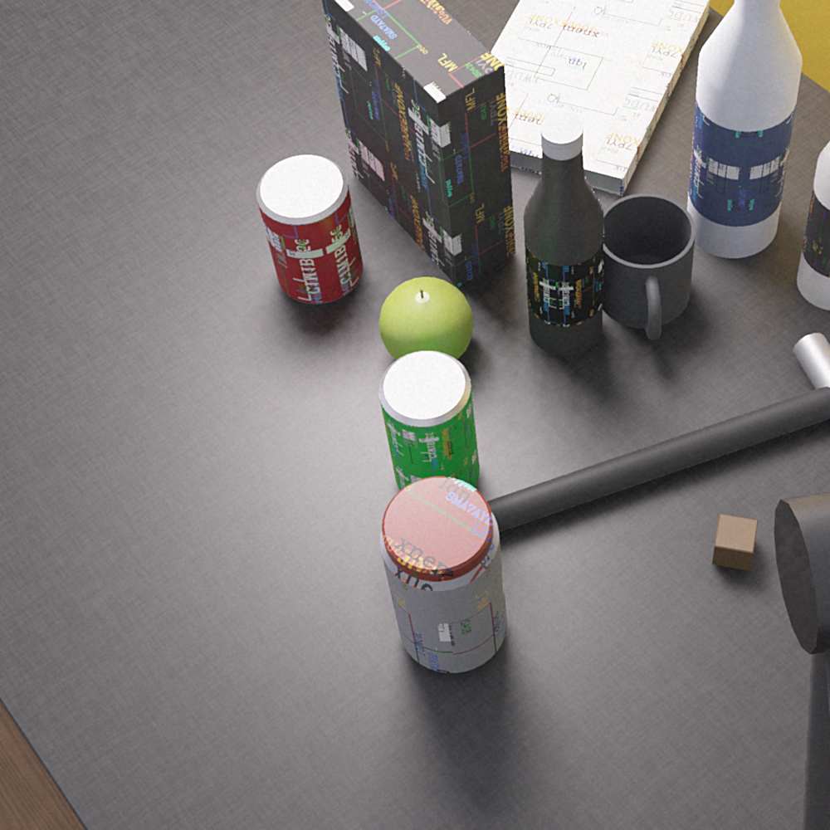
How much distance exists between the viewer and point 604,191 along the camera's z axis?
53.44 inches

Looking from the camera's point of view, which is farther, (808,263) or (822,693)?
(808,263)

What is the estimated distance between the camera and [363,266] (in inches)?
52.56

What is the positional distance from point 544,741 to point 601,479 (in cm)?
20.4

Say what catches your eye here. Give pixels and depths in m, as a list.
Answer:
- can (310, 228): 1.233 m
- cube (734, 542): 1.124 m

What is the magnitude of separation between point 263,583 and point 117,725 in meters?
0.148

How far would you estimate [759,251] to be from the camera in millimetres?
1304

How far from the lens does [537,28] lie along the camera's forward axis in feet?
4.746

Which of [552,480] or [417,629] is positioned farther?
[552,480]

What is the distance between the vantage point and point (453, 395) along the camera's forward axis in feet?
3.619

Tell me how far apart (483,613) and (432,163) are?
365 millimetres

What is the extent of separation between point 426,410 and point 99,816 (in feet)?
1.189

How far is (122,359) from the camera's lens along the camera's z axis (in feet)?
4.274

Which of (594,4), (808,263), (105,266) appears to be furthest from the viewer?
(594,4)

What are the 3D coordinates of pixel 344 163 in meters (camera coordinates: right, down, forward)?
(-0.064, -0.226, 1.404)

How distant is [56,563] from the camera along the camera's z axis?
3.931ft

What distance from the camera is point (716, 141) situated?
3.940 ft

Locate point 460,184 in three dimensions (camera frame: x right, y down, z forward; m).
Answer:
(0.035, -0.180, 1.217)
